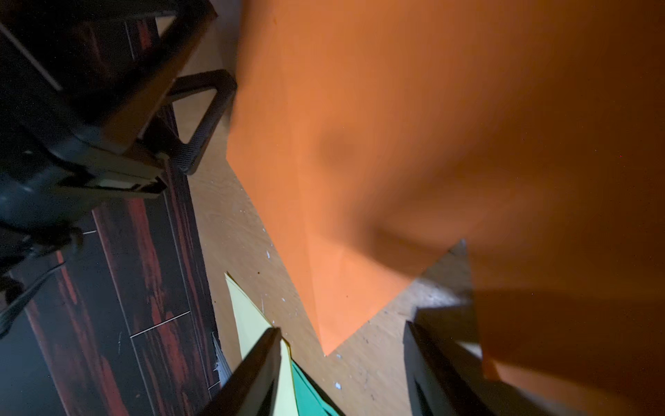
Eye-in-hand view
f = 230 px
Give me the in-plane correction for aiming the gripper at the orange sheet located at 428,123. Reply in plain English.
29mm to the right and 77mm up in the gripper's own frame.
Is the paper located at 253,324 at a distance of less than 400mm from the tips of the gripper fingers? Yes or no?
yes
How far must the end effector move forward until its tips are level with the orange sheet? Tell me briefly.
Approx. 16mm.
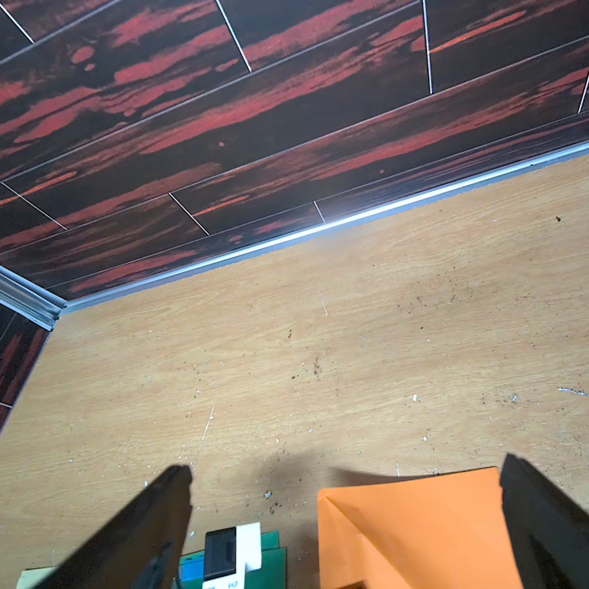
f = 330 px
Give me the in-plane correction for aiming the gripper at the orange paper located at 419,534. Reply in plain English.
80mm to the right and 260mm down in the gripper's own frame.
How far must the end effector move forward until its tips are level with the orange paper? Tell me briefly.
Approx. 131mm.
